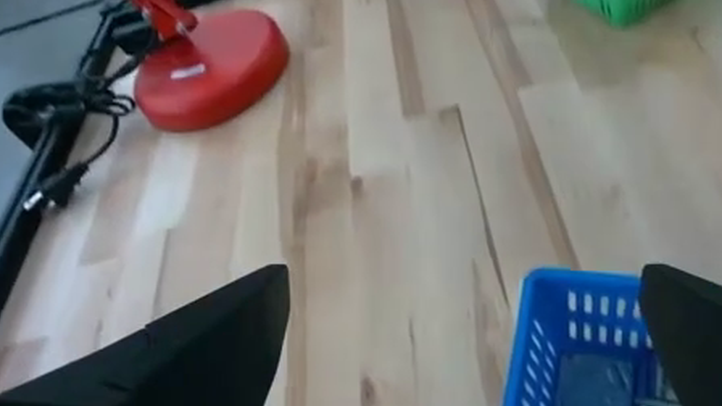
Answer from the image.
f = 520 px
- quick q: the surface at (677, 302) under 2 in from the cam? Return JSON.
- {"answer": false}
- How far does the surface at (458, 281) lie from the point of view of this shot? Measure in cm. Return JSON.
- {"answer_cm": 30.1}
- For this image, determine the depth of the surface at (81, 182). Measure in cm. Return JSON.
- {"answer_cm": 48.3}
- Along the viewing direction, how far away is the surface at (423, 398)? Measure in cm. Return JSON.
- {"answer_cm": 26.9}
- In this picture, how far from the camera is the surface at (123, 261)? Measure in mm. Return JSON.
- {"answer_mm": 406}
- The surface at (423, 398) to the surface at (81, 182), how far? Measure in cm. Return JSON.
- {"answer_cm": 36.7}
